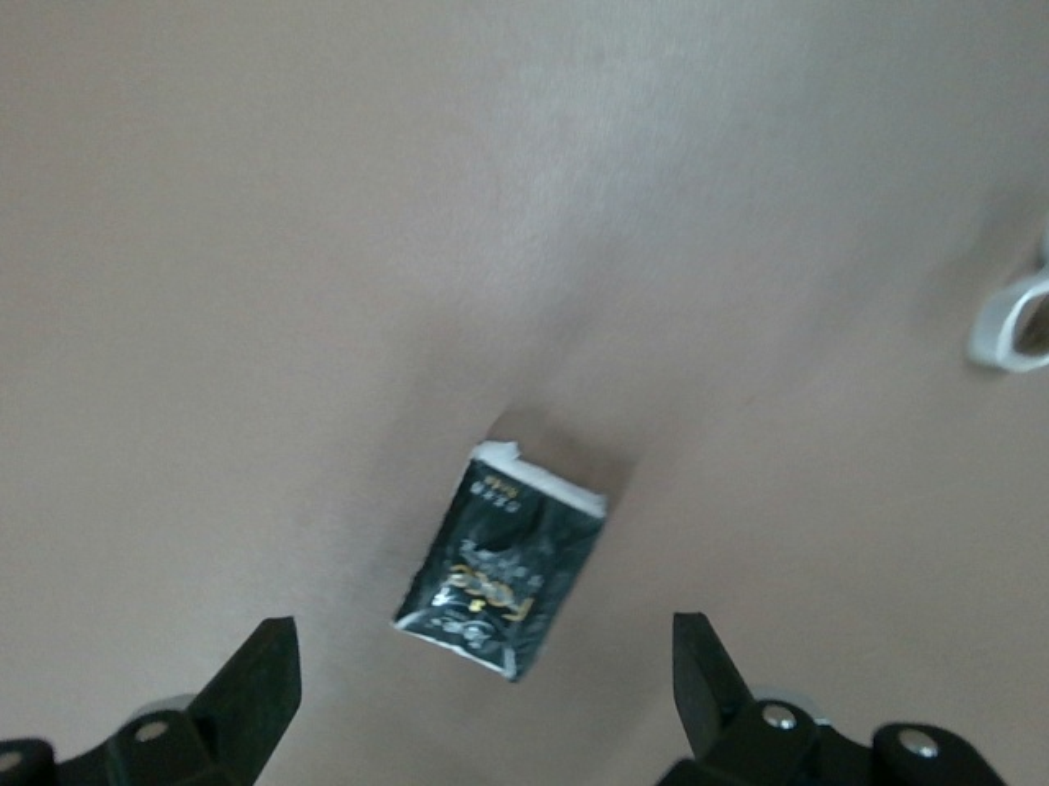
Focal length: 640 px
How far away from the viewer does the black snack wrapper at [512, 547] sit? (Unit: cm)
Answer: 22.1
Roughly how long would you say the black snack wrapper at [512, 547] is? (Unit: cm)
Answer: 7.4
Tell me the width of the black snack wrapper at [512, 547] in the real world. (Unit: cm)
Answer: 5.1
